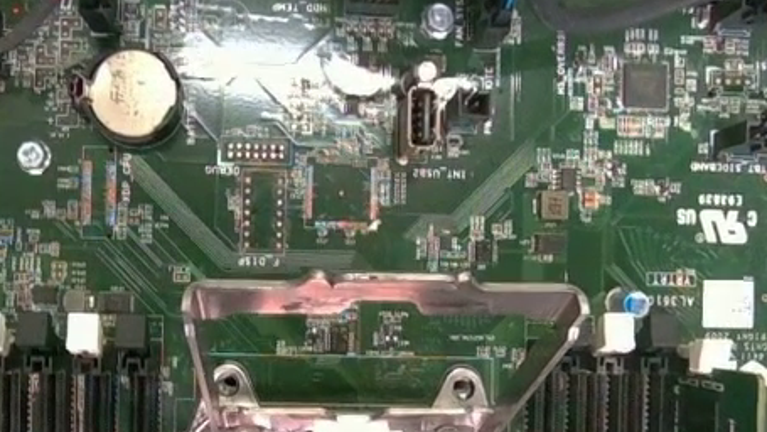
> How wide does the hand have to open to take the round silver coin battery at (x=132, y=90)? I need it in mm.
23
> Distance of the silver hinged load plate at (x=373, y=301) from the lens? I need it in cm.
16.2
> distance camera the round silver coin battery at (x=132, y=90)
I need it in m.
0.151
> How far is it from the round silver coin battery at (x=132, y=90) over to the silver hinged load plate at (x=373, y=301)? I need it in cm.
7.4
